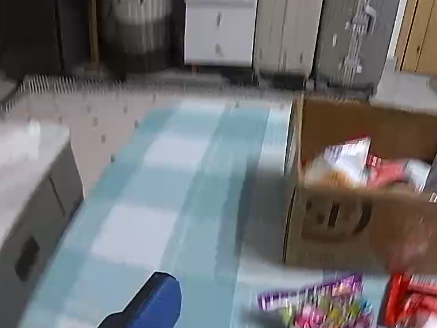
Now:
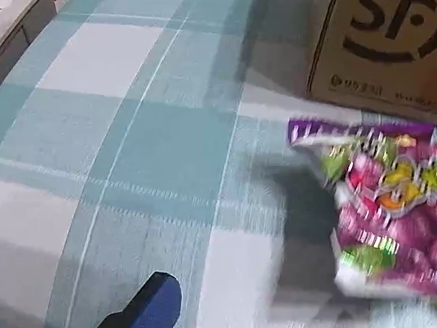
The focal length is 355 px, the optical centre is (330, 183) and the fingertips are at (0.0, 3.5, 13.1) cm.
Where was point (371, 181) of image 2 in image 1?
[316, 320]
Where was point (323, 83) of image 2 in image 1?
[293, 257]
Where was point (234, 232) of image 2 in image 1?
out of view
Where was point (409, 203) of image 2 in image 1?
[339, 327]
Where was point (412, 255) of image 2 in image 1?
out of view
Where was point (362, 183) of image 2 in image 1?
[309, 322]
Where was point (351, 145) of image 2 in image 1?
[300, 302]
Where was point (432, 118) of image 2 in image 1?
[375, 268]
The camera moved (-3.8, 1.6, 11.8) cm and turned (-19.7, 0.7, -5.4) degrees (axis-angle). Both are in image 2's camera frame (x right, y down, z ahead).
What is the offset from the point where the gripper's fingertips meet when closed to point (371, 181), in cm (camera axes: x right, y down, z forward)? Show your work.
In image 1: (316, 320)
Lens distortion: small
Corrected for the turn = (316, 320) rotated by (19.7, -0.7, 5.4) degrees = (306, 190)
Parallax in x = 306 - 371 = -65 px
Pixels from centre = 306 - 330 = -24 px
Depth = (focal length * move right - pixels from centre * move ahead) / parallax = (355 * (-3.8) - (-24) * 11.8) / (-65) = (-1349 - (-283.2)) / (-65) = -1065.8 / (-65) = 16.4 cm
Right of the camera = (x - centre x) * depth / focal length = (371 - 330) * 16.4 / 355 = 1.9 cm
Down from the camera = (y - centre y) * depth / focal length = (181 - 183) * 16.4 / 355 = -0.1 cm
Offset = (right, down, depth) - fingertips = (1.9, -0.1, 16.4) - (0.0, 3.5, 13.1) = (1.9, -3.6, 3.3) cm
Would closing now pinch that exact spot? no
